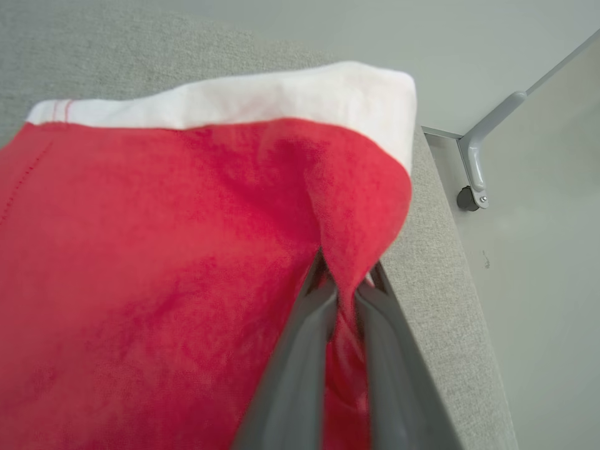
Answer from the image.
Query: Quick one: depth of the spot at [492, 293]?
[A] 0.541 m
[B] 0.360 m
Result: A
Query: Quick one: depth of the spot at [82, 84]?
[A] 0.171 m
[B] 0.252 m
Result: A
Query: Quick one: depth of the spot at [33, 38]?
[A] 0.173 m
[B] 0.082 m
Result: A
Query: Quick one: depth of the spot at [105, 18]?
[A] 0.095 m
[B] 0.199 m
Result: B
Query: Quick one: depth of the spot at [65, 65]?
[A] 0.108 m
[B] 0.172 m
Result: B
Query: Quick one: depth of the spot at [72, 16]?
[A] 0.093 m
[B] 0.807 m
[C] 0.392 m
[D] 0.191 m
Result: D
